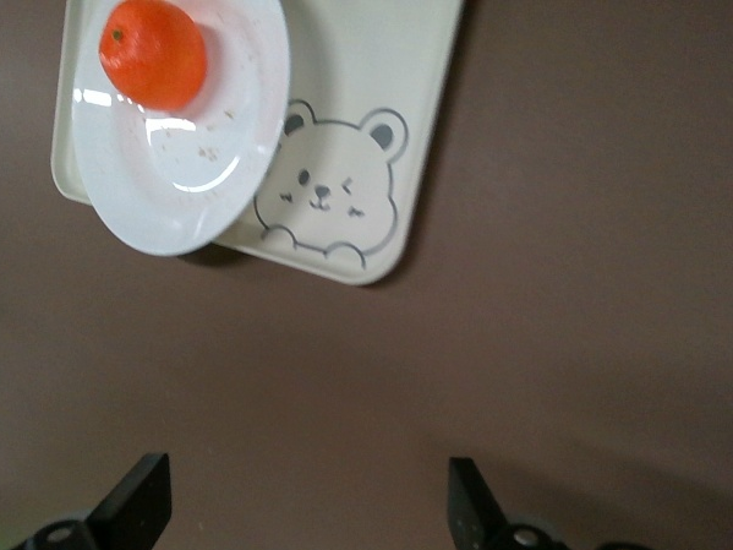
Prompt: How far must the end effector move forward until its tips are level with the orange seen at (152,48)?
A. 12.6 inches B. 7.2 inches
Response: B.

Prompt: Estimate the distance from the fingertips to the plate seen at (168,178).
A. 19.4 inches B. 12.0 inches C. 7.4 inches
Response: B.

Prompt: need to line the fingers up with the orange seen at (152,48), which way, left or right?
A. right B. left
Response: B.

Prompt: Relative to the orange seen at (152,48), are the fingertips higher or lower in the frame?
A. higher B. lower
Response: B.

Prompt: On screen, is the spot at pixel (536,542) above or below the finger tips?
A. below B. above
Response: A.

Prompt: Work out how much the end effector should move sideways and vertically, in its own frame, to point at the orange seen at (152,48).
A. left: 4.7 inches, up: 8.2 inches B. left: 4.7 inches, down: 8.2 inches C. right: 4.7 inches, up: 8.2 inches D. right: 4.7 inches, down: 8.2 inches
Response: A.

